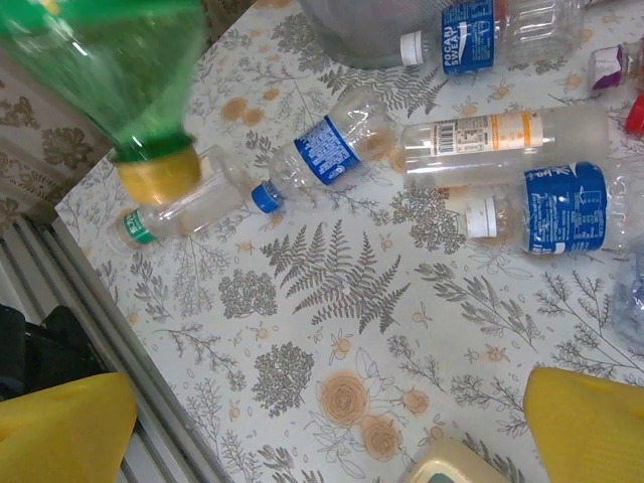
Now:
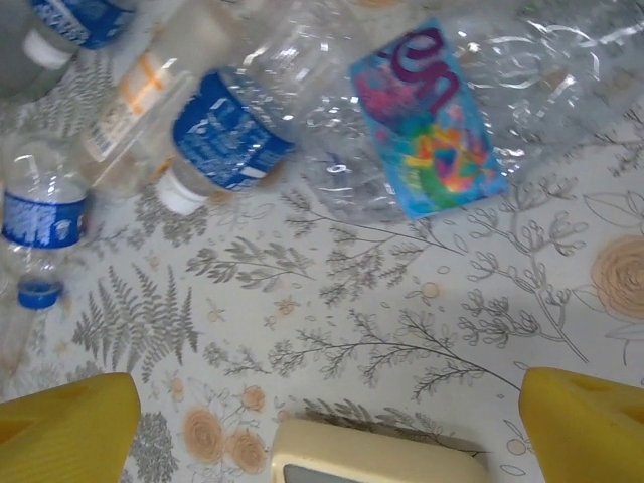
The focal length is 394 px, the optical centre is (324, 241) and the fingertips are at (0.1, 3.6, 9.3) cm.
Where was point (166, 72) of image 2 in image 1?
[542, 142]
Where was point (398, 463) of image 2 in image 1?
out of view
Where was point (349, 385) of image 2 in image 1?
[519, 449]
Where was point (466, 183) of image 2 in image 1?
out of view
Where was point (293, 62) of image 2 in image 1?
out of view
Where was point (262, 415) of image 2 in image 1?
[415, 419]
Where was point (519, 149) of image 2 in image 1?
out of view
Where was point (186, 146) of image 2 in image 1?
[538, 200]
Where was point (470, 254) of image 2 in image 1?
out of view
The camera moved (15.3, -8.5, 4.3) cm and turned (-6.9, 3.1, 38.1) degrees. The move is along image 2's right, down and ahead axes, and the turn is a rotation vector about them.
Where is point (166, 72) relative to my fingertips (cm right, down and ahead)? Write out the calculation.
Match in image 1: (542, 142)
Lens distortion: small
Without the rotation = (542, 142) rotated by (6.9, -3.1, -38.1) degrees = (403, -17)
Disparity in x = 403 - 166 = 237 px
Pixels from centre = 403 - 324 = 79 px
Depth = (focal length · move right - pixels from centre · move ahead) / disparity = (394 · 15.3 - 79 · 4.3) / 237 = (6028.2 - 339.7) / 237 = 5688.5 / 237 = 24.0 cm
Right of the camera ≈ -9.8 cm
Down from the camera ≈ -10.4 cm
From the fingertips = (right, down, depth) - fingertips = (-9.8, -10.4, 24.0) - (0.1, 3.6, 9.3) = (-9.9, -14.0, 14.7) cm
Would closing now pinch that exact spot? no
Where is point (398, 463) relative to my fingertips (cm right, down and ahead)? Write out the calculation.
Match in image 1: out of view, so can't triangulate
Estimated depth ≈ 20.3 cm
Right of the camera ≈ 3.9 cm
Down from the camera ≈ 11.6 cm
From the fingertips = (right, down, depth) - fingertips = (3.9, 11.6, 20.3) - (0.1, 3.6, 9.3) = (3.8, 8.0, 11.0) cm
Would closing now pinch that exact spot? no
